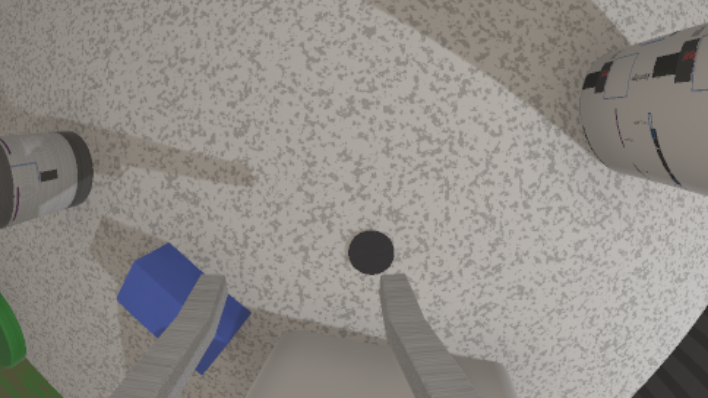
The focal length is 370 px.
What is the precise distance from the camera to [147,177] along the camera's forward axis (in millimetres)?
196

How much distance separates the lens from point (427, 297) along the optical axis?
0.192m

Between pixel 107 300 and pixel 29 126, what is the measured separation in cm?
14.4

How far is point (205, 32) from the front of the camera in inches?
6.96

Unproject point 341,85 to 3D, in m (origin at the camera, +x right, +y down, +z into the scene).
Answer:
(-0.006, -0.055, 0.176)

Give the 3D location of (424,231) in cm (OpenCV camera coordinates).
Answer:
(3.6, 1.6, 18.5)

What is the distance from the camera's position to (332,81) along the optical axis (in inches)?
6.93

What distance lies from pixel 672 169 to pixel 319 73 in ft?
0.529

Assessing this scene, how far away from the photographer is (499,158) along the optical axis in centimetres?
17.5

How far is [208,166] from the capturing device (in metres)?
0.190

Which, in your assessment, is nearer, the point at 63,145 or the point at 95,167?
the point at 63,145

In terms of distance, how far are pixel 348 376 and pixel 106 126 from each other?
0.663 feet

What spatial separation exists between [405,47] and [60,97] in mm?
226

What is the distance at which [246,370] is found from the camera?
0.700 ft

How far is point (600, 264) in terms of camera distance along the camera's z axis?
0.179 meters
